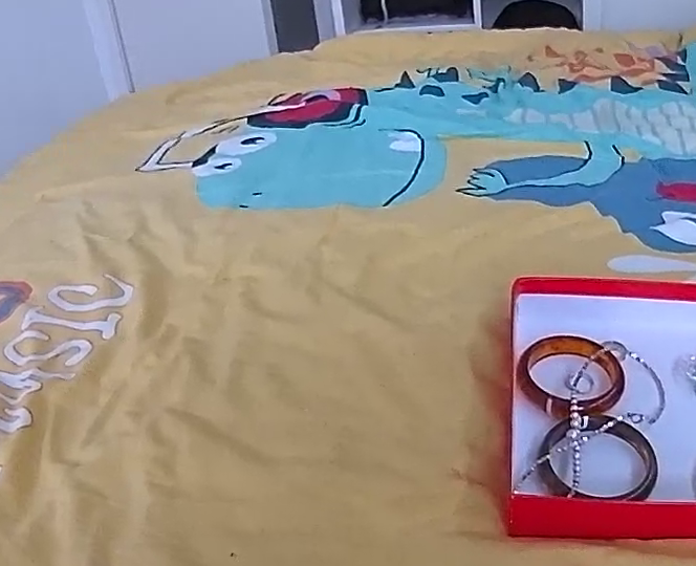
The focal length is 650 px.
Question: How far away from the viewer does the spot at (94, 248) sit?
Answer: I'd estimate 71.3 centimetres.

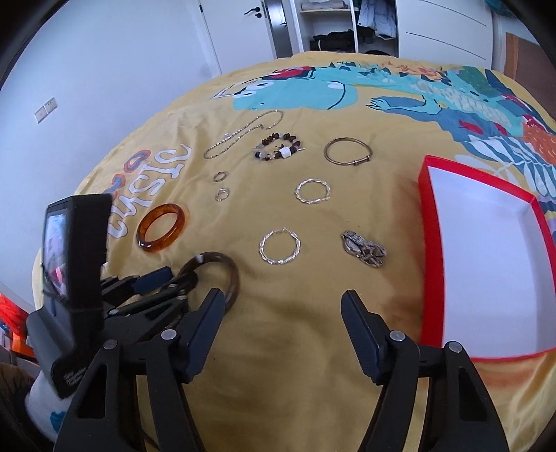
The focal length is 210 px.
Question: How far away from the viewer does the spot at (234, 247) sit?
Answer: I'd estimate 21.2 centimetres.

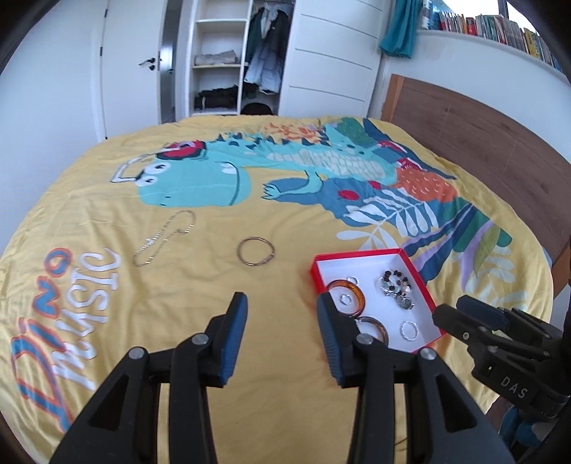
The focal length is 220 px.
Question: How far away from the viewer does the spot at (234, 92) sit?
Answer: I'd estimate 132.5 centimetres.

